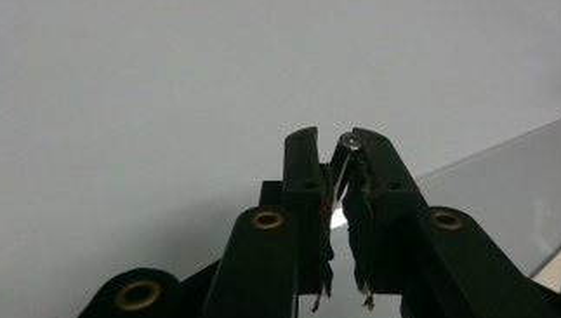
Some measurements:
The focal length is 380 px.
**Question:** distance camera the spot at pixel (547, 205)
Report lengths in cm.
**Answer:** 19.1 cm.

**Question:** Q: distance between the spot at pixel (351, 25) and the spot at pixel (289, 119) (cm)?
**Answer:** 12.3 cm.

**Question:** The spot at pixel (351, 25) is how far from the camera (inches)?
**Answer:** 10.8 in.

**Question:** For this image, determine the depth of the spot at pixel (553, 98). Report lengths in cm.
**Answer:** 27.0 cm.

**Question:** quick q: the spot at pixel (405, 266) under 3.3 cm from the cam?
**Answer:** No.

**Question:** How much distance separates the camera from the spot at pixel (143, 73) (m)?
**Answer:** 0.193 m.

